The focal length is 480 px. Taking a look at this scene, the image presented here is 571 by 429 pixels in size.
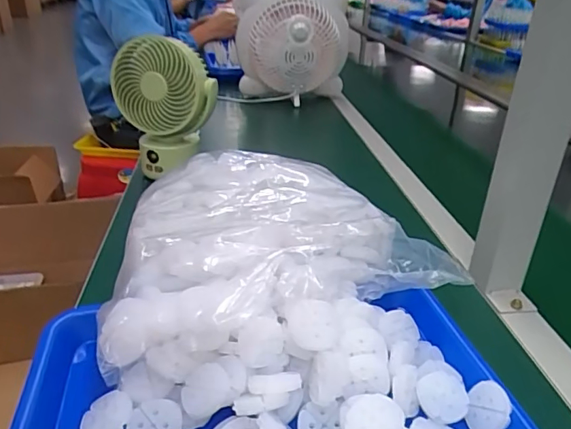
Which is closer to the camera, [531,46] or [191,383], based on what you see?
[191,383]

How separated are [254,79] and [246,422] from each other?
3.066ft

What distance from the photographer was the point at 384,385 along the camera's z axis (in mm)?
347

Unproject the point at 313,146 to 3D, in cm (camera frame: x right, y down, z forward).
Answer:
(5.9, -14.1, 100.3)

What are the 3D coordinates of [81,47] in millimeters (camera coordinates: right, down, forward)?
(-598, -490, 1444)

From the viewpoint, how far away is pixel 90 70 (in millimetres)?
1476

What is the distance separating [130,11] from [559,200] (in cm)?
192.7

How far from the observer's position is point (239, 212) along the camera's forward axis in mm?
451

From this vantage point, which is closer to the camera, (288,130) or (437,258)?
(437,258)

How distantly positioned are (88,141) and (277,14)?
2.133 ft

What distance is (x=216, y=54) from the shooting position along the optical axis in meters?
1.32

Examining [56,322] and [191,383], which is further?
[56,322]

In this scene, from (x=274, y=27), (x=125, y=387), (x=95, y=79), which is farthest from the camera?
(x=95, y=79)

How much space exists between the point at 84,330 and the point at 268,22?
2.671 feet

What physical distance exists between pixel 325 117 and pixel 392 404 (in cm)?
77.8

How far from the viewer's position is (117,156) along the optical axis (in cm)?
124.6

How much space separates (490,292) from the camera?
49.3 centimetres

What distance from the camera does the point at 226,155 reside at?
0.61 m

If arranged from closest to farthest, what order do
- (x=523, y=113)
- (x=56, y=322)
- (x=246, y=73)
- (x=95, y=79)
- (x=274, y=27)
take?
(x=56, y=322) → (x=523, y=113) → (x=274, y=27) → (x=246, y=73) → (x=95, y=79)

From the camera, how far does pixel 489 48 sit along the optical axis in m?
2.42

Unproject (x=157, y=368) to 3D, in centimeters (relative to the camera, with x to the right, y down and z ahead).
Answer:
(-9.1, 11.0, 34.7)

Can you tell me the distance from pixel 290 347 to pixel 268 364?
0.02m

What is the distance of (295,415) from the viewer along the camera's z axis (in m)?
0.34
